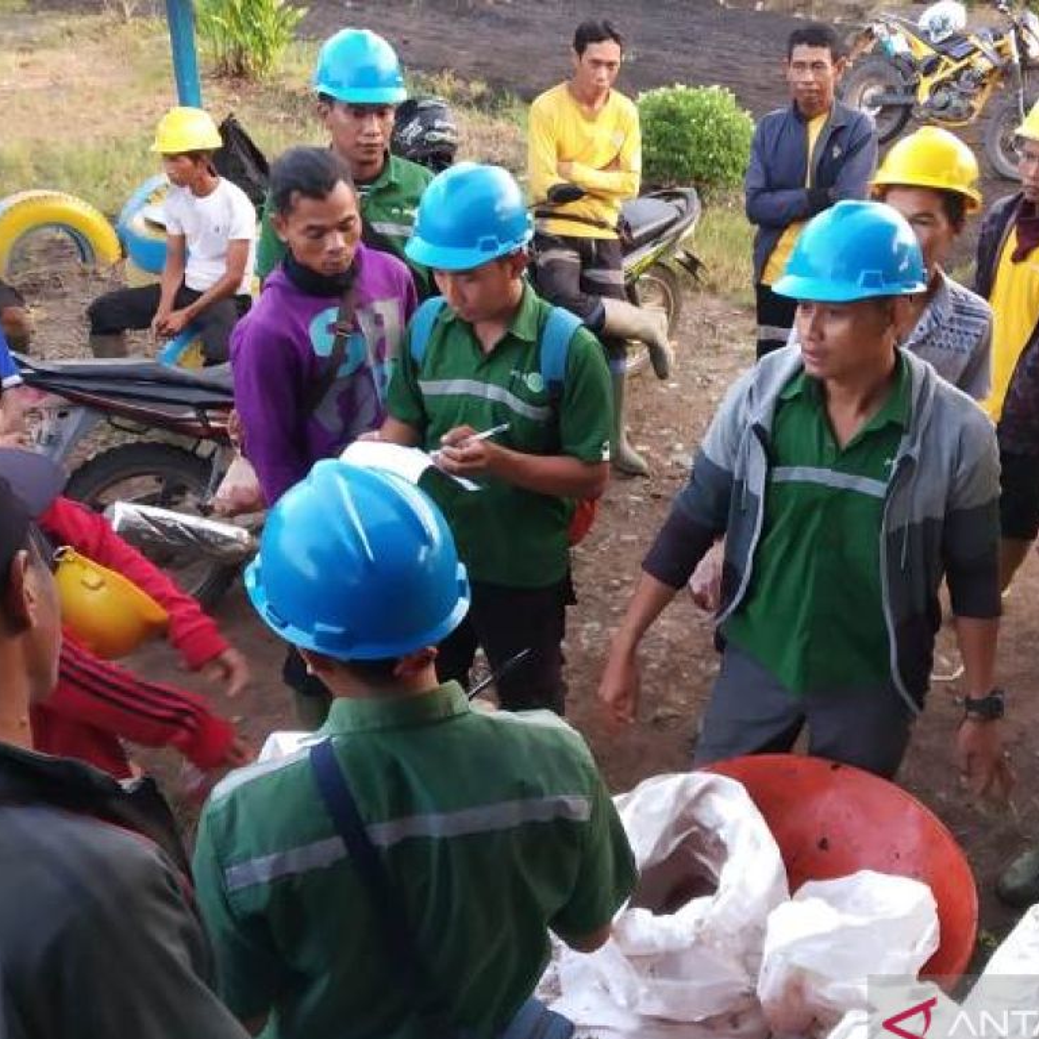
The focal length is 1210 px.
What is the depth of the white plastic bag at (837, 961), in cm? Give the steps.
Endpoints: (756, 991), (930, 890)
Actual size ≈ 33.9 cm
Size in the image = √((930 - 756)² + (991 - 890)²) = 201 px
Distance = focal length × actual size / size in the image = 1210 × 33.9 / 201 = 204.1 cm
